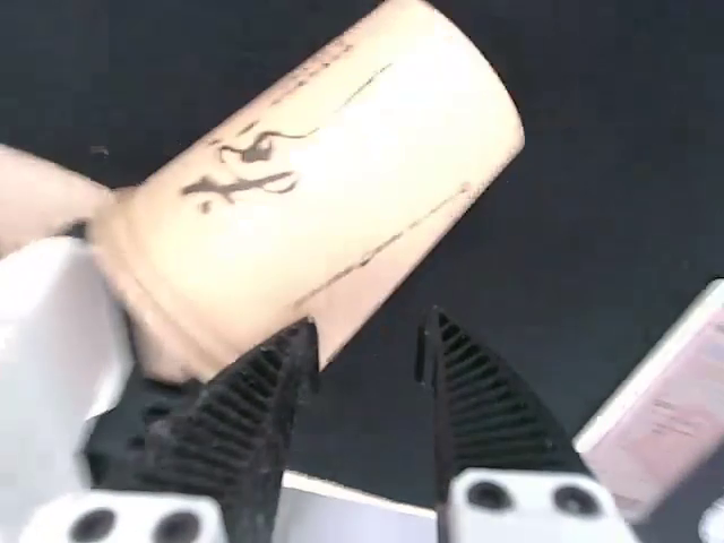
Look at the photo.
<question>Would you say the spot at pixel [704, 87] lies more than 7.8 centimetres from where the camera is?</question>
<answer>yep</answer>
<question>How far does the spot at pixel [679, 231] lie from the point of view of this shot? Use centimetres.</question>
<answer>19.7 centimetres</answer>
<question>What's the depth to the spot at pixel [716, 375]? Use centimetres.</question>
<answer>23.3 centimetres</answer>
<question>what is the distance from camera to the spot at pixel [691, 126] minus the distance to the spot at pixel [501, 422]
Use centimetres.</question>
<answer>8.3 centimetres</answer>
